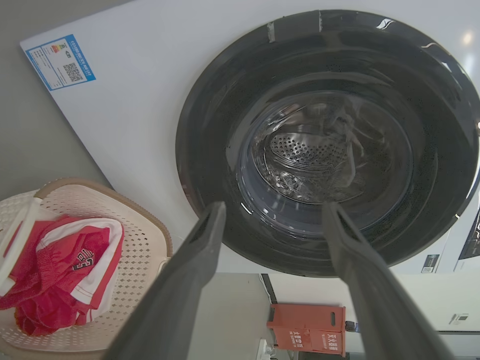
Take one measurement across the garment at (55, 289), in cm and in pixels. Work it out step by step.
Real size ≈ 18.5 cm
Edges: (46, 333), (71, 217)
Size in the image = sqrt((71 - 46)^2 + (333 - 217)^2) = 119 px
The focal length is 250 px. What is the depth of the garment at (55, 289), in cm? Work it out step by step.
Distance from the camera = focal length * real size / size in the image = 250 * 18.5 / 119 = 38.9 cm
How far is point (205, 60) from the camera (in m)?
0.349
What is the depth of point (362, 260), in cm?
7.2
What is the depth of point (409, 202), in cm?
42.4
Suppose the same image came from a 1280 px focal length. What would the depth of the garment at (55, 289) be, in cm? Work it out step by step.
Distance from the camera = focal length * real size / size in the image = 1280 * 18.5 / 119 = 199.0 cm
